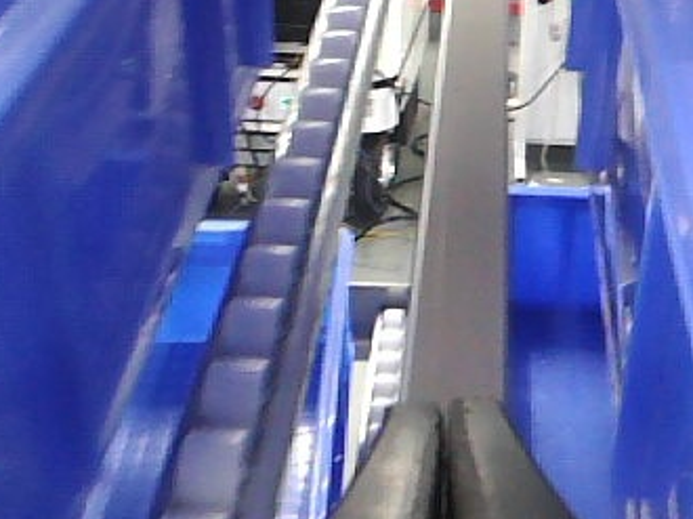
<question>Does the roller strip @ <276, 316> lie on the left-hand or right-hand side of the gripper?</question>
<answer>left</answer>
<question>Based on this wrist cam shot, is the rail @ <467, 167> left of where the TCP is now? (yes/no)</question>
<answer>no</answer>
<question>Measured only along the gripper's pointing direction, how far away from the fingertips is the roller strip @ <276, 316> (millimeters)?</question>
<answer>about 280 mm</answer>
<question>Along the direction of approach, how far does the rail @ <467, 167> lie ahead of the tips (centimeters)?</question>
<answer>about 37.7 cm</answer>
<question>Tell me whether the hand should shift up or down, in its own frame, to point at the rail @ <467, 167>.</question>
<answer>down</answer>
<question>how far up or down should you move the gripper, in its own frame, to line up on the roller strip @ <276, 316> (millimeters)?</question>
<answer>120 mm down</answer>
